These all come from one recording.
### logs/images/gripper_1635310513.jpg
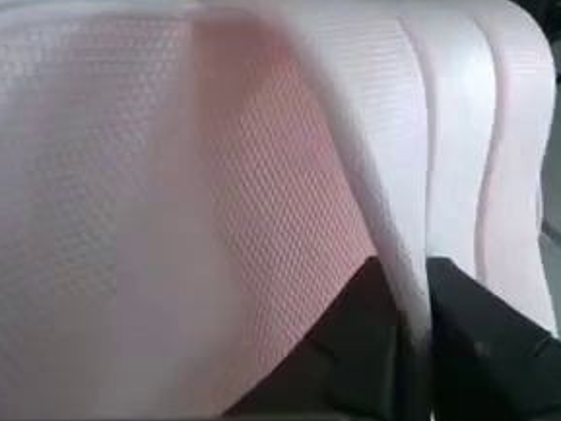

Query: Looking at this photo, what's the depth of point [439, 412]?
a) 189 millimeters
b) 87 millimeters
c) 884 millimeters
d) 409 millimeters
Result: b) 87 millimeters
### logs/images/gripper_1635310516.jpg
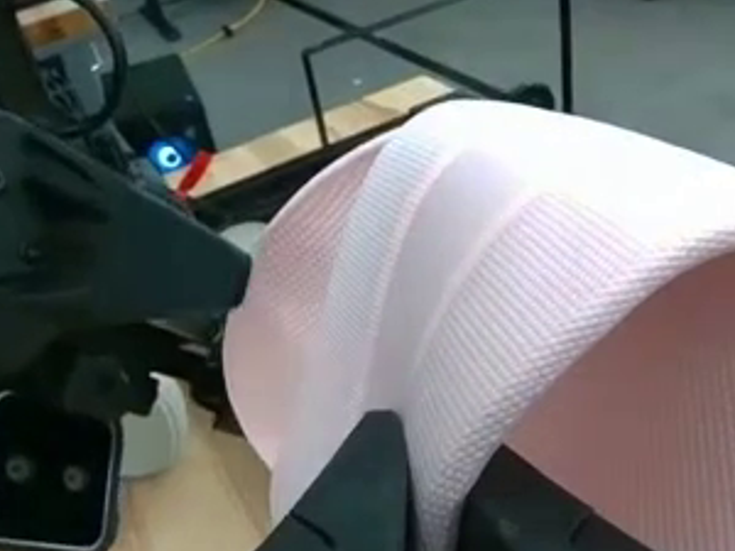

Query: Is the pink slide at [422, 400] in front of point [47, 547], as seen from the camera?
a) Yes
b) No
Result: a) Yes
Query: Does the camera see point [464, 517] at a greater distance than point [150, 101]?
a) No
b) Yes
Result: a) No
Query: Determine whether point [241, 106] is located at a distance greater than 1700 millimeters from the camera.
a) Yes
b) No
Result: a) Yes
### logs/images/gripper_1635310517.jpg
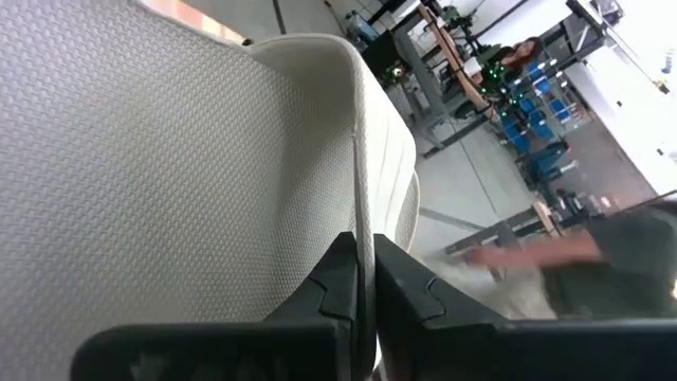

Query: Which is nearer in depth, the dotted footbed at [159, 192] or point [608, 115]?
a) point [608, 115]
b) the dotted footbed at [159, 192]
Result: b) the dotted footbed at [159, 192]
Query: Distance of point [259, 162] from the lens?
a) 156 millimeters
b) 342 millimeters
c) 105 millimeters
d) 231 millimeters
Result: a) 156 millimeters
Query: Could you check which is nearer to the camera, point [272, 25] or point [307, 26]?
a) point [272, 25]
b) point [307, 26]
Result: a) point [272, 25]
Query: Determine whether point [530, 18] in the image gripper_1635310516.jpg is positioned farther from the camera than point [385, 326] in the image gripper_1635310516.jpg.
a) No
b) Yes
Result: b) Yes
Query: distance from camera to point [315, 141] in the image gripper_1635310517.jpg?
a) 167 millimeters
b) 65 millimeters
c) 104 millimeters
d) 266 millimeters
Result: a) 167 millimeters
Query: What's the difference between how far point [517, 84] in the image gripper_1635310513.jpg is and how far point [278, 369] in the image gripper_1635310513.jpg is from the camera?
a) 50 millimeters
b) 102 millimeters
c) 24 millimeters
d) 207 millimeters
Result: a) 50 millimeters
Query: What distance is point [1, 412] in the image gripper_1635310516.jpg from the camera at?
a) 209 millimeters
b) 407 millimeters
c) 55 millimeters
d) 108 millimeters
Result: a) 209 millimeters
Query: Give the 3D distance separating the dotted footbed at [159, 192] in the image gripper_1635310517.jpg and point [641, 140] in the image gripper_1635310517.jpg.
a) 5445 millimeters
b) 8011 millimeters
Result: a) 5445 millimeters
